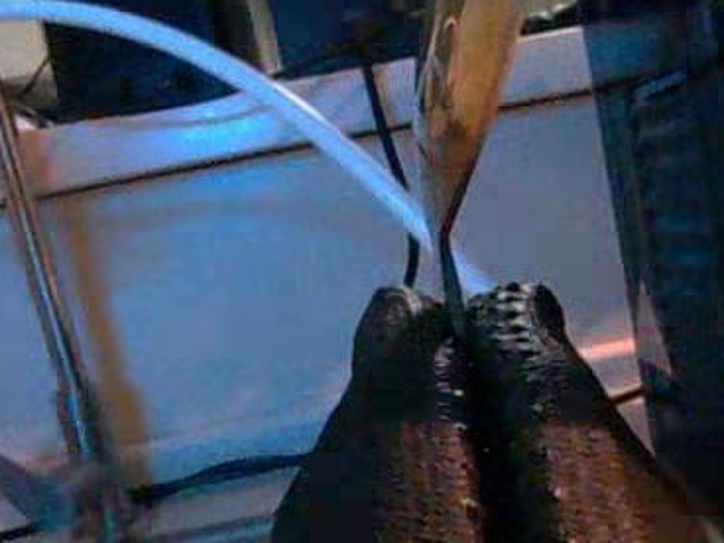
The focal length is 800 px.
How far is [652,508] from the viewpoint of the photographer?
6.1 centimetres

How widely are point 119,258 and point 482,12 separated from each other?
0.398 metres

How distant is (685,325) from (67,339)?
0.994 feet

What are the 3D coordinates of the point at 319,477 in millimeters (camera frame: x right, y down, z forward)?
(-4, 17, 67)

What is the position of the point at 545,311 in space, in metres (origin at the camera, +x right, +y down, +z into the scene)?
(0.022, 0.005, 0.093)

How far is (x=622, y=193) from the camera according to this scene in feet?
1.135

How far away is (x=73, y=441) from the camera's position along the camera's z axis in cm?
43.0

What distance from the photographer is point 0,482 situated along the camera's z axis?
401 millimetres

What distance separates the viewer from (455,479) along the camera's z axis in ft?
0.210

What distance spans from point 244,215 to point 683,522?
0.407 meters

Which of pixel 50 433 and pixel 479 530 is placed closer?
pixel 479 530

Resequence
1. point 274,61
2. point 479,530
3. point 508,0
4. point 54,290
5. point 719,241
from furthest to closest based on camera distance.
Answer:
point 274,61 > point 54,290 > point 719,241 > point 508,0 > point 479,530

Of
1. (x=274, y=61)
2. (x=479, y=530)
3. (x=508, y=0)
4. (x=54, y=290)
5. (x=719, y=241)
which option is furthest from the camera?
(x=274, y=61)

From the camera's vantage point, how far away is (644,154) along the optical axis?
1.033 ft

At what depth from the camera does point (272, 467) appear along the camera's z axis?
47.8 cm

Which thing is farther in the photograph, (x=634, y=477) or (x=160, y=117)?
(x=160, y=117)

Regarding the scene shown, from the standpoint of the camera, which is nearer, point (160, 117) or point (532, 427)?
point (532, 427)

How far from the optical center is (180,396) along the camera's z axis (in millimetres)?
477

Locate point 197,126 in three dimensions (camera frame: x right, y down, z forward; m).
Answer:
(-0.088, -0.078, 0.432)

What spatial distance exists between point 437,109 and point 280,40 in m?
0.431

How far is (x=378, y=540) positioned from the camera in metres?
0.059

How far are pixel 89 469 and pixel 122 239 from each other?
12.5 centimetres

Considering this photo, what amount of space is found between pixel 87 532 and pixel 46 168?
197 mm
